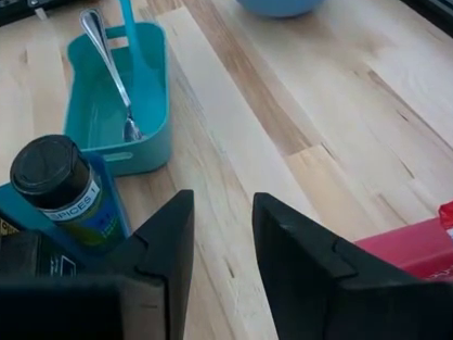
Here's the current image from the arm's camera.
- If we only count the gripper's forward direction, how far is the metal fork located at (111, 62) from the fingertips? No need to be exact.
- 0.27 m
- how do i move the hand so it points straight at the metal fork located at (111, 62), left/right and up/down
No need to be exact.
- left 0.09 m, up 0.01 m
